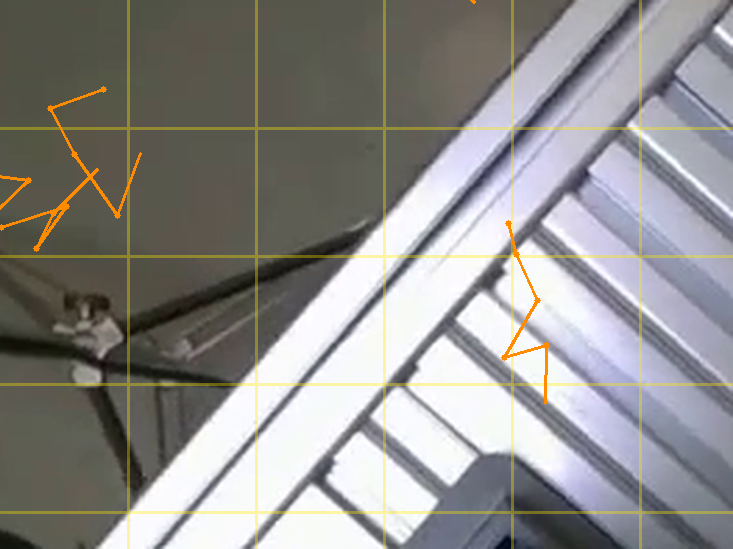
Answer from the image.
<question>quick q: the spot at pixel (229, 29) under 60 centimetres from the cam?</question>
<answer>no</answer>
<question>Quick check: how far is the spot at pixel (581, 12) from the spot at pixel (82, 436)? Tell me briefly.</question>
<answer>Close to 92.6 centimetres.</answer>
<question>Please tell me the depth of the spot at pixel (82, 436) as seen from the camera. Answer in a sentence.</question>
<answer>That's 117.8 centimetres.</answer>
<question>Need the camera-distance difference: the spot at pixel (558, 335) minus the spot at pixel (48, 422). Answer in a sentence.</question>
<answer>That's about -83.7 centimetres.</answer>
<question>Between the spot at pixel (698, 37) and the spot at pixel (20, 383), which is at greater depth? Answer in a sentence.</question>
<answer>It's the spot at pixel (20, 383).</answer>
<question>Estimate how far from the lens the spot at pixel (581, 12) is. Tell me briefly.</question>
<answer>Around 36.5 centimetres.</answer>
